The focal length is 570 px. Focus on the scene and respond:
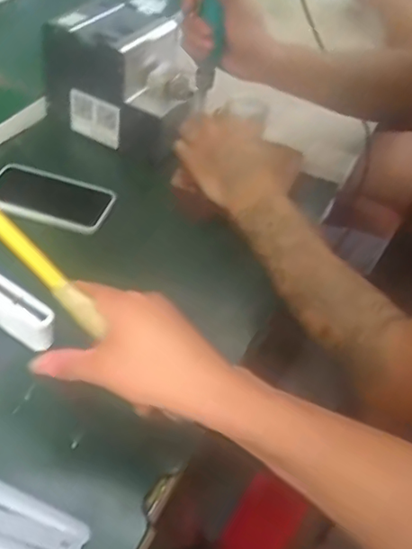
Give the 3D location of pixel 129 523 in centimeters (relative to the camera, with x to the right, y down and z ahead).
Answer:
(-5.7, 18.1, 43.5)

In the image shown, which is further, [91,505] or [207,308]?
[207,308]

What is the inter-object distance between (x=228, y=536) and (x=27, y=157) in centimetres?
80.2

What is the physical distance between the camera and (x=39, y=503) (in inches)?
17.01

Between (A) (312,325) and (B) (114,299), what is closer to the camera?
(B) (114,299)

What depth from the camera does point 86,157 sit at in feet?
2.527

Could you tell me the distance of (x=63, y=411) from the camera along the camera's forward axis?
48.5 cm

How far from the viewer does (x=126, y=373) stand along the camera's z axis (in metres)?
0.398

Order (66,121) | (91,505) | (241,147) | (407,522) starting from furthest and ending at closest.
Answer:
(66,121)
(241,147)
(91,505)
(407,522)

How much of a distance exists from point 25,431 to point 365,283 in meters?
0.323

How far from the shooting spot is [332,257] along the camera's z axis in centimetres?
55.2

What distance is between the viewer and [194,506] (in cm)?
112.1

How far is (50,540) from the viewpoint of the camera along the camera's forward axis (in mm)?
416

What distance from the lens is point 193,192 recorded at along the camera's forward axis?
65.9cm

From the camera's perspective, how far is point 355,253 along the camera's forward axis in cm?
99.4

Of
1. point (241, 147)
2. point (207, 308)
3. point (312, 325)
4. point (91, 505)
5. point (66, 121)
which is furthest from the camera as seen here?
point (66, 121)

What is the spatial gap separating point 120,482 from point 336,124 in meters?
0.565

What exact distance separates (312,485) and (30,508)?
204mm

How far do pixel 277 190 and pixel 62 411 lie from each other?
0.978ft

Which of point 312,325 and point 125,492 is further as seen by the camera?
point 312,325

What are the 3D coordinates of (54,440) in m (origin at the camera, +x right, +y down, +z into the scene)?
(-0.123, 0.133, 0.469)

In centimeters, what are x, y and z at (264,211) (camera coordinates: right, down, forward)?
(5.9, -6.5, 58.7)

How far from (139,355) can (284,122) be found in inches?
19.96
